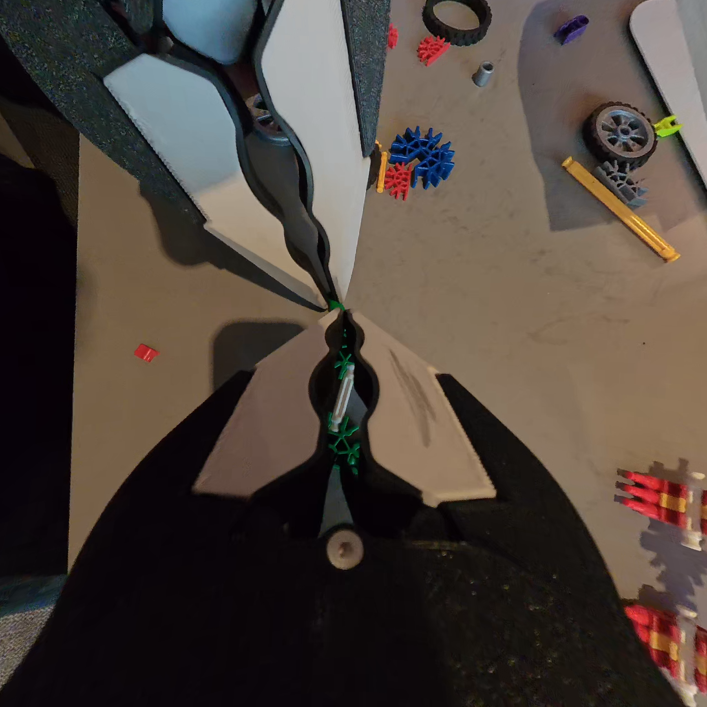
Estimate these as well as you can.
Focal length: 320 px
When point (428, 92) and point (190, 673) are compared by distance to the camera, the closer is point (190, 673).
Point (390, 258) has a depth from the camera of 17.4 centimeters.
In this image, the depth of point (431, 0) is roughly 20.3 centimeters.
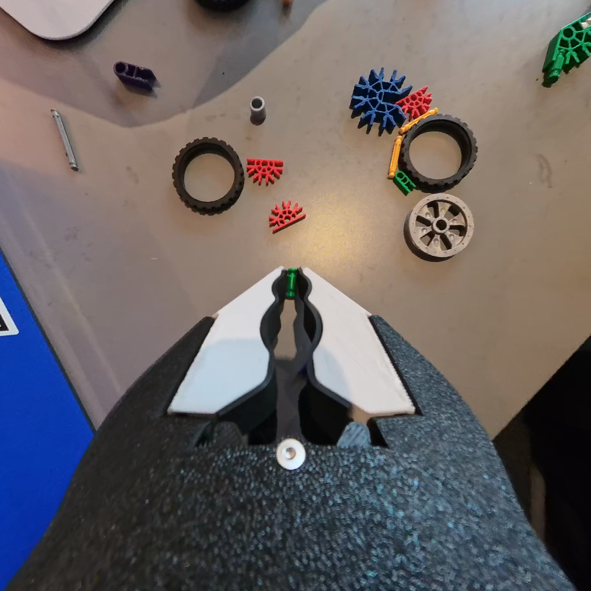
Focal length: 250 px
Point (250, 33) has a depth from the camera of 16.2 centimeters.
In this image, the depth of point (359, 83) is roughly 15.5 centimeters.
